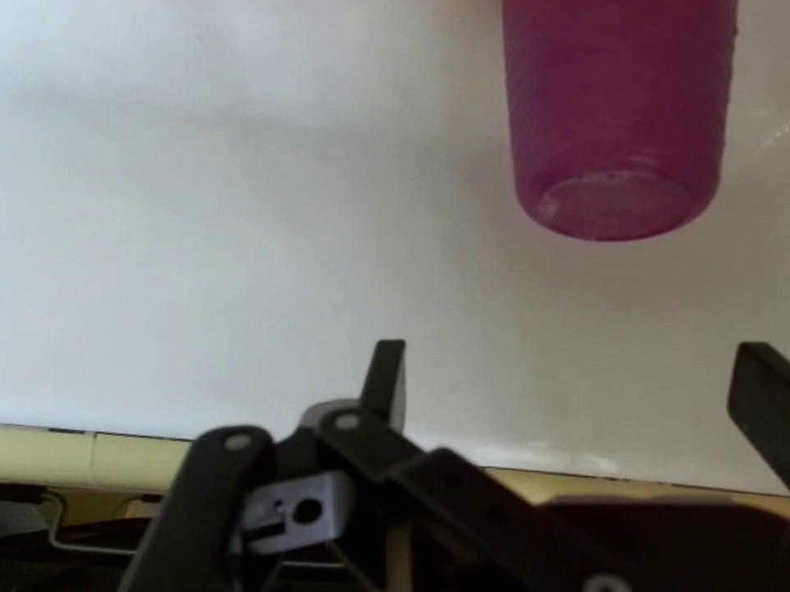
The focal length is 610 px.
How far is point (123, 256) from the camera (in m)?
0.233
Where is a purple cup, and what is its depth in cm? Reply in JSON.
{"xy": [621, 117], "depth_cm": 15.3}
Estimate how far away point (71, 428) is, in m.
0.232
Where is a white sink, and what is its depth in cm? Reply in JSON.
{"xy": [167, 287], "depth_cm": 23.4}
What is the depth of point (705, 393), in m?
0.254
